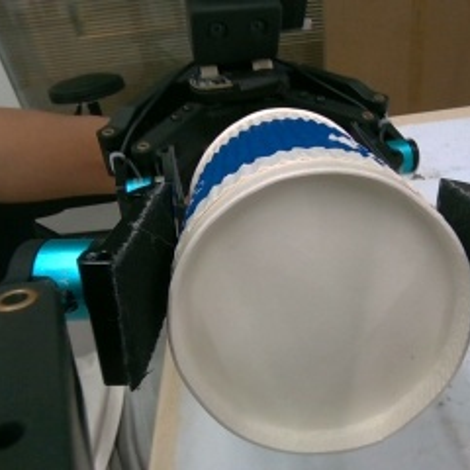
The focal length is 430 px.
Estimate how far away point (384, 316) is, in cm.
8.0
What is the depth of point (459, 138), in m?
0.50
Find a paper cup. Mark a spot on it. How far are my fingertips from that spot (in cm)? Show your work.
Where the fingertips would meet: pixel (305, 266), depth: about 11.2 cm
Paper cup: pixel (322, 294), depth: about 7.8 cm
Forward = object depth - fingertip depth = 7.8 - 11.2 = -3.4 cm
Right of the fingertips: about 0.0 cm
Down from the fingertips: about 0.3 cm
Straight-line distance = sqrt(forward^2 + right^2 + down^2) = sqrt((-3.4)^2 + 0.0^2 + 0.3^2) = 3.4 cm
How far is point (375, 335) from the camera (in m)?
0.08
